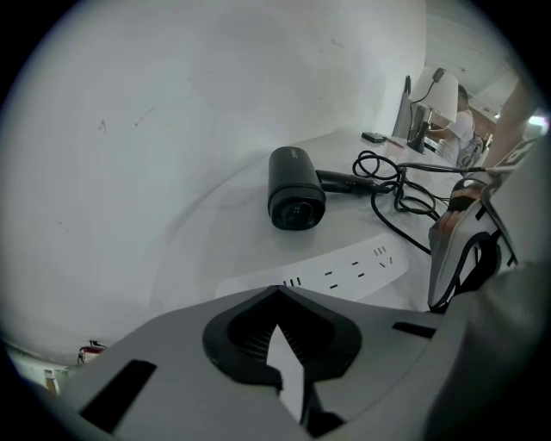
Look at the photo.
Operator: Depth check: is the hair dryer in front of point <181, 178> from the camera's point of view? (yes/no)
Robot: yes
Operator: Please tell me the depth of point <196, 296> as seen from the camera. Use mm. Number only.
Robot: 137
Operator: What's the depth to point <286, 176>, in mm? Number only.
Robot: 151
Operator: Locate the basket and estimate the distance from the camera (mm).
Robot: not in view
